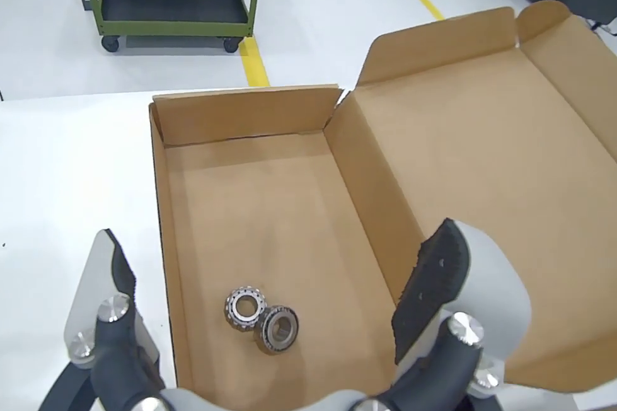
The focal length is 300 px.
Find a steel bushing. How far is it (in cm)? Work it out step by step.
Position in the image: (244, 309)
Edges: (232, 326), (255, 288)
Apparent size = √((255 - 232)² + (326 - 288)²) = 44 px
Actual size ≈ 3.7 cm
Depth = focal length · actual size / apparent size = 300 · 3.7 / 44 = 25.2 cm
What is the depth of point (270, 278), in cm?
28.8
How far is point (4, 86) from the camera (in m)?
1.074
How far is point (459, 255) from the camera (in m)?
0.086
